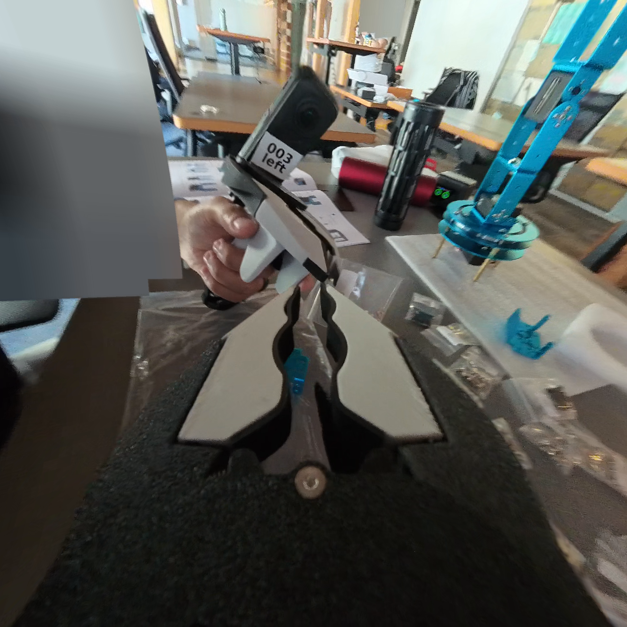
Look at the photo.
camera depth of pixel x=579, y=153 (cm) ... 134
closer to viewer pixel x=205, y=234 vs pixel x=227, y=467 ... pixel x=227, y=467
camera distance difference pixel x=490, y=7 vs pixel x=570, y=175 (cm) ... 65
